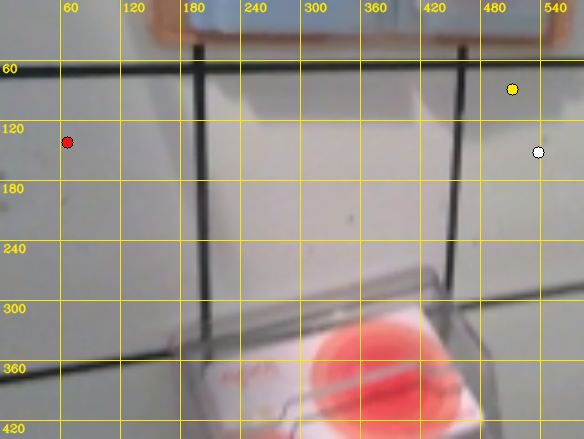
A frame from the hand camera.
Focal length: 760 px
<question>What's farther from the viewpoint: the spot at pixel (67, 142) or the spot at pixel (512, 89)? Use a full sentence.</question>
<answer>Between the spot at pixel (67, 142) and the spot at pixel (512, 89), the object deeper in the scene is the spot at pixel (512, 89).</answer>
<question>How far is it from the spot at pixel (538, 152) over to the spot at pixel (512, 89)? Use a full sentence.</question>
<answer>distance from the spot at pixel (538, 152) to the spot at pixel (512, 89) is roughly 31 mm</answer>
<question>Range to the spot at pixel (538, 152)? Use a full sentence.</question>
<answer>The camera is separated from the spot at pixel (538, 152) by 302 mm.</answer>
